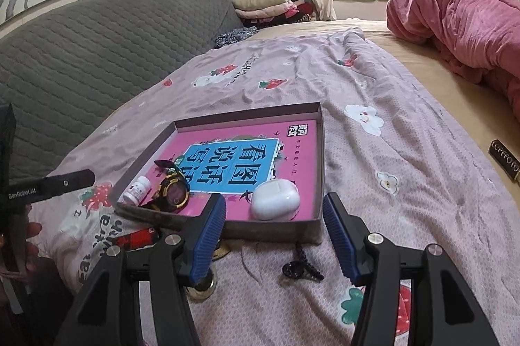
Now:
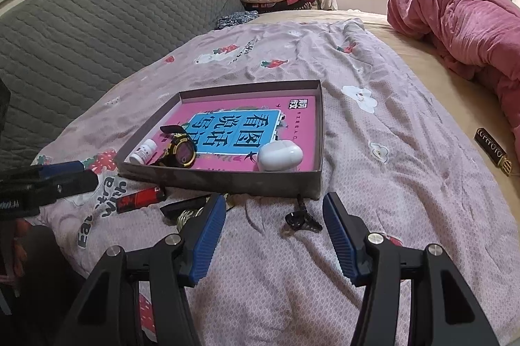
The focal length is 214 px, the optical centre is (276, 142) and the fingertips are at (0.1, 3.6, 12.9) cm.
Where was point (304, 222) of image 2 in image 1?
[303, 272]
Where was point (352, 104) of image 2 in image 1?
[356, 128]
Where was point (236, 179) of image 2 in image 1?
[230, 224]
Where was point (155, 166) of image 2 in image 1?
[147, 209]
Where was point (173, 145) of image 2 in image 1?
[163, 187]
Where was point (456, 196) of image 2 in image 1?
[472, 227]
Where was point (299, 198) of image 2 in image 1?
[297, 244]
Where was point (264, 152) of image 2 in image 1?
[258, 197]
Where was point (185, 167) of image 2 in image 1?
[176, 210]
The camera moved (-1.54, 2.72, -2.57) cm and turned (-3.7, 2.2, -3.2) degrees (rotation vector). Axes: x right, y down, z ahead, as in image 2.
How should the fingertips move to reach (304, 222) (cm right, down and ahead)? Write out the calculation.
Match in image 1: (303, 272)
Lens distortion: too large to triangulate
Estimated depth ≈ 19.2 cm
Right of the camera ≈ 2.7 cm
Down from the camera ≈ 7.6 cm
From the fingertips = (right, down, depth) - fingertips = (2.7, 7.6, 19.2) - (0.1, 3.6, 12.9) = (2.6, 4.0, 6.3) cm
Between the fingers? no
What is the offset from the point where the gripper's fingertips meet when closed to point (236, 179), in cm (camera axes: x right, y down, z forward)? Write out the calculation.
Match in image 1: (230, 224)
Lens distortion: too large to triangulate
Estimated depth ≈ 21.8 cm
Right of the camera = (x - centre x) × depth / focal length = (236 - 276) × 21.8 / 214 = -4.1 cm
Down from the camera = (y - centre y) × depth / focal length = (179 - 142) × 21.8 / 214 = 3.8 cm
From the fingertips = (right, down, depth) - fingertips = (-4.1, 3.8, 21.8) - (0.1, 3.6, 12.9) = (-4.2, 0.2, 8.9) cm
Between the fingers? no
